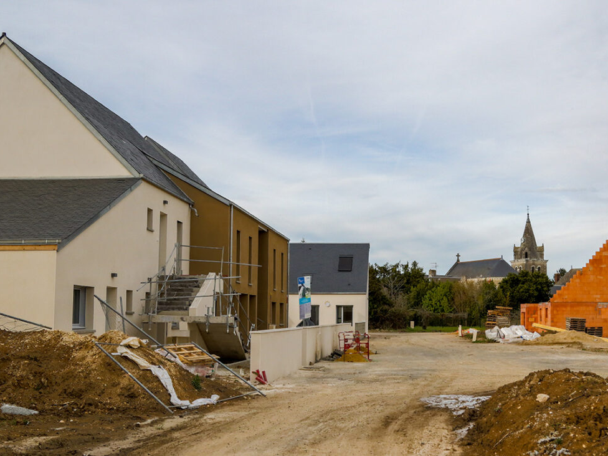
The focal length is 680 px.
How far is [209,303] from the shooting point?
21.0 meters

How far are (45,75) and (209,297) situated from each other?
8.11 metres

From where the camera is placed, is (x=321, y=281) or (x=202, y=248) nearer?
(x=202, y=248)

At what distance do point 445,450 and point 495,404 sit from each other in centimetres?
237

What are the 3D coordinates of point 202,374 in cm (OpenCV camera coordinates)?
(-231, 331, 1548)

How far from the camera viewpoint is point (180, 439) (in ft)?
29.4

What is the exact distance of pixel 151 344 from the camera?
1926cm

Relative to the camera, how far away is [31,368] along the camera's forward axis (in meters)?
11.8

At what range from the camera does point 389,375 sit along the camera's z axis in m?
18.5

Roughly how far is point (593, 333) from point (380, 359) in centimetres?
2189

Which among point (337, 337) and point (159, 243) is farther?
point (337, 337)

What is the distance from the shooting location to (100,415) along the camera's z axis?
35.1 ft

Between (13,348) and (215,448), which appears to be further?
(13,348)

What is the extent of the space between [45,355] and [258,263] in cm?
2133

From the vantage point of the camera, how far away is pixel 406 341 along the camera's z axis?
133 ft

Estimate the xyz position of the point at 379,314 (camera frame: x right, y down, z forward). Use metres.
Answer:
(6.71, 7.65, 60.28)

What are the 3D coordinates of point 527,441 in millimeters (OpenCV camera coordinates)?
(2461, 2352, 7466)

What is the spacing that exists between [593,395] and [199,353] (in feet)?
35.0

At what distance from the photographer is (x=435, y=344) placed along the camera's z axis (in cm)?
3808

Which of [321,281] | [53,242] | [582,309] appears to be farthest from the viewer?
[321,281]

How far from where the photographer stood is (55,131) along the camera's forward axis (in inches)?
787

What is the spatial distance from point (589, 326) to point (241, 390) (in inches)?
1314

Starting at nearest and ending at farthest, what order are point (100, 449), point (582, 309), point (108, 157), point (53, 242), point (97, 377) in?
1. point (100, 449)
2. point (97, 377)
3. point (53, 242)
4. point (108, 157)
5. point (582, 309)
